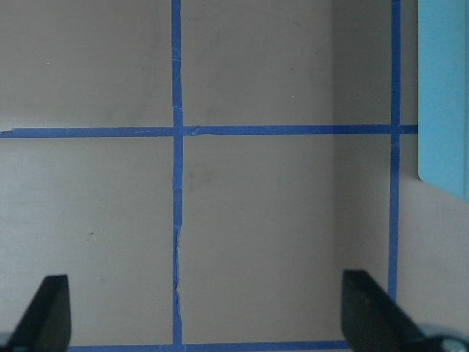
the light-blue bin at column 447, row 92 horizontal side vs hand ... right
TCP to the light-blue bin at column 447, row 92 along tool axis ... 0.28 m
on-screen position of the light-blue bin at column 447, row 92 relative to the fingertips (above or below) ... above
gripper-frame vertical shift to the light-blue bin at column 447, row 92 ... 0.06 m up
